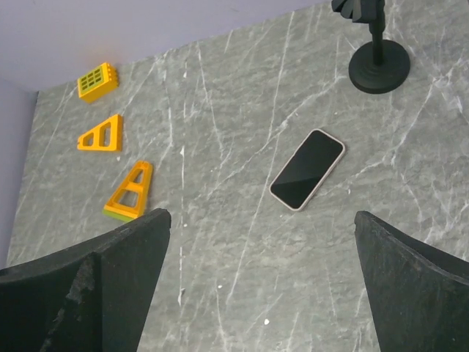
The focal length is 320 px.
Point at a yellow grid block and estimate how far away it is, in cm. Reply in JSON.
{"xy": [97, 83], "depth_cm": 80.5}
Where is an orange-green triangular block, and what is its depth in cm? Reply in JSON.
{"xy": [91, 141], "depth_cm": 79.4}
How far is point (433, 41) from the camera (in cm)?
58.2
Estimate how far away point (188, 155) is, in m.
0.69
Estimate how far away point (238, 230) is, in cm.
60.3
